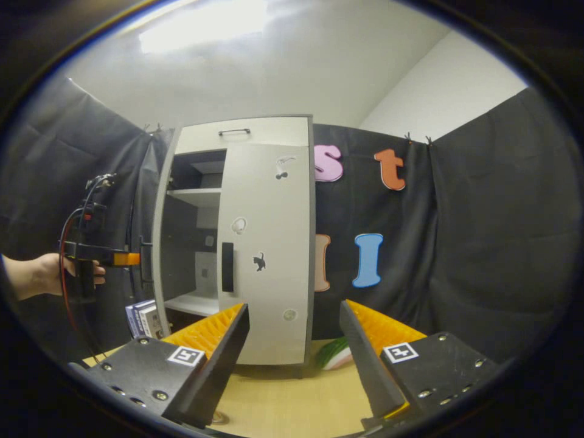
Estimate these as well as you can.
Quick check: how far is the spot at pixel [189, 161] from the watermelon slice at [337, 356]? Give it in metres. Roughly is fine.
The Euclidean distance from the spot at pixel [189, 161] to the watermelon slice at [337, 356] measures 1.08 metres.
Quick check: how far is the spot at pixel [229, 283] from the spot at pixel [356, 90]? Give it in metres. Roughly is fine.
The Euclidean distance from the spot at pixel [229, 283] to the spot at pixel [356, 90] measures 2.32 metres.
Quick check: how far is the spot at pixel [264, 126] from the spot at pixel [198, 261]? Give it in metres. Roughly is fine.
The Euclidean distance from the spot at pixel [264, 126] to the spot at pixel [198, 261] measures 0.69 metres.
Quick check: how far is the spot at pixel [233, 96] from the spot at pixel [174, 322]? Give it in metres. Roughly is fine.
The Euclidean distance from the spot at pixel [233, 96] to the spot at pixel [174, 322] measures 2.34 metres.
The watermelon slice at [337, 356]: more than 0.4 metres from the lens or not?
Yes
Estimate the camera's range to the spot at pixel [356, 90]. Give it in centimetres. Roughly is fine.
Measured from the camera, the spot at pixel [356, 90] is 162 centimetres away.
